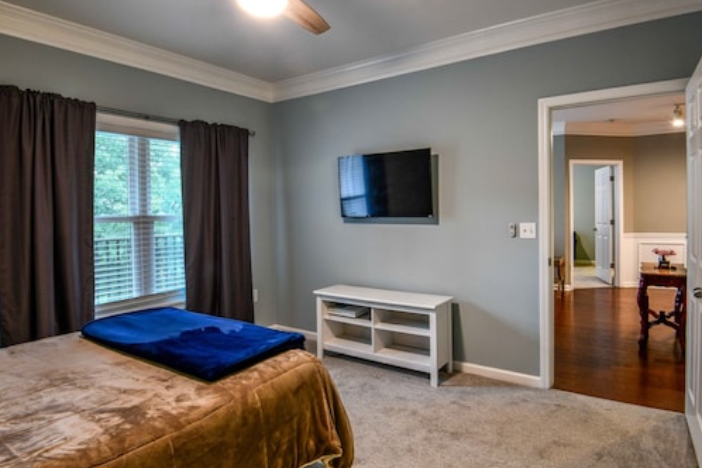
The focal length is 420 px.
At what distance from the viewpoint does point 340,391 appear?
3.12 m

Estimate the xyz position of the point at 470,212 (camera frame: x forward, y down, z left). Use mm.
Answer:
(3249, -177, -961)

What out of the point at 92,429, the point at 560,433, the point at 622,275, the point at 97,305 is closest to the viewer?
the point at 92,429

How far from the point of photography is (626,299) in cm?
567

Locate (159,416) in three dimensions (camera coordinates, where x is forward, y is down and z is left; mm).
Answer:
(1522, 623, 646)

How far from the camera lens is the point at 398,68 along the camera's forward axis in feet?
11.6

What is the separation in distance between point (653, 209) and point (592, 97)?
506cm

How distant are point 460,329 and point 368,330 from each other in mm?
886

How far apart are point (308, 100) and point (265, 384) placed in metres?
3.16

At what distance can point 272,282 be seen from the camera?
4.62m

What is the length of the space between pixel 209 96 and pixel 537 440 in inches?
151

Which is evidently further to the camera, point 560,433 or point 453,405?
point 453,405

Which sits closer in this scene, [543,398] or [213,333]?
[213,333]

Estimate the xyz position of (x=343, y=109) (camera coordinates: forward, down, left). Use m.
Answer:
(3.98, -1.21, 0.06)

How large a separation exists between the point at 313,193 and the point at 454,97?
68.2 inches

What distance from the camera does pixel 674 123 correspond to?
534 cm

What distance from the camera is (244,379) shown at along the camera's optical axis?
1789 millimetres

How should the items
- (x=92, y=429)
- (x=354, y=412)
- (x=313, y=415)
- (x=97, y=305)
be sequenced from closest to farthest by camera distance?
1. (x=92, y=429)
2. (x=313, y=415)
3. (x=354, y=412)
4. (x=97, y=305)

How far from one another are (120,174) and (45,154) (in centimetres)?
57

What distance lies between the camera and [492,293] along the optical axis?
3.18 metres

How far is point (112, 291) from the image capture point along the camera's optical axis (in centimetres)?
349

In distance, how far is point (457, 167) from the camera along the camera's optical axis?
129 inches

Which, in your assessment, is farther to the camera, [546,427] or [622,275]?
[622,275]
